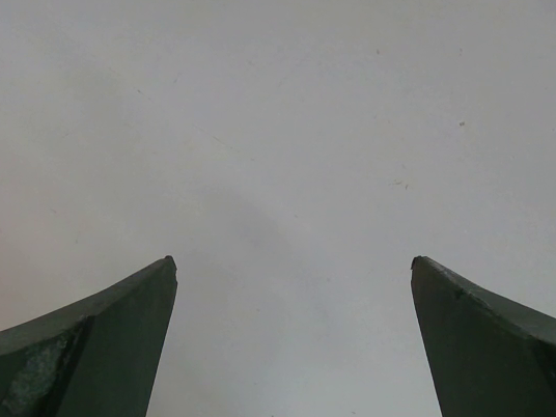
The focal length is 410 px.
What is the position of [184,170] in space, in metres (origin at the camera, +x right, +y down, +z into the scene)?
(-0.068, -0.027, 0.301)

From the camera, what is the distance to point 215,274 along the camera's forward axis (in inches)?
11.29

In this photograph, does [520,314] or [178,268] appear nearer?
[520,314]

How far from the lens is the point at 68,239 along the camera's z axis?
0.958 feet

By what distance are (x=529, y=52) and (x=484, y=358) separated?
0.32 metres

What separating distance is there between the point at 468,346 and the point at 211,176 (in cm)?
23.1

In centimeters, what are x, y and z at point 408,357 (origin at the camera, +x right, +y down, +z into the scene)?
(9.1, 10.4, 27.6)

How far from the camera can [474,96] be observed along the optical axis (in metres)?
0.31

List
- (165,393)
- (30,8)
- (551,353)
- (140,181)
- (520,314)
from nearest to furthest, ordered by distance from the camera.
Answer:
(551,353)
(520,314)
(165,393)
(140,181)
(30,8)

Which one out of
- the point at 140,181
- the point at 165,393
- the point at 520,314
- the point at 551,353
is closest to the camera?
the point at 551,353

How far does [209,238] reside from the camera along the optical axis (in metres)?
0.29

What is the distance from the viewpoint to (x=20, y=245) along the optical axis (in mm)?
292

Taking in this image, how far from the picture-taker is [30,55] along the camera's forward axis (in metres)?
0.32

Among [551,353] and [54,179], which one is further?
[54,179]

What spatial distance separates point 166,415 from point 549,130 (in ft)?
1.15

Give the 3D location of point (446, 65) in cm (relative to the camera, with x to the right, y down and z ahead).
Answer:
(13.3, -11.2, 31.5)

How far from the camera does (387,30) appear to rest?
320 mm

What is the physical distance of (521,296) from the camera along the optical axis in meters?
0.28

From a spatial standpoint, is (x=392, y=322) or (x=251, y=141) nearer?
(x=392, y=322)

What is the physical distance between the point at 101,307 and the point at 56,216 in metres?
0.23

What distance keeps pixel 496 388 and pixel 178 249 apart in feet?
0.78

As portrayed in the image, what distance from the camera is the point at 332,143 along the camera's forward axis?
0.997ft

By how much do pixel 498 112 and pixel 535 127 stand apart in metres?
0.03
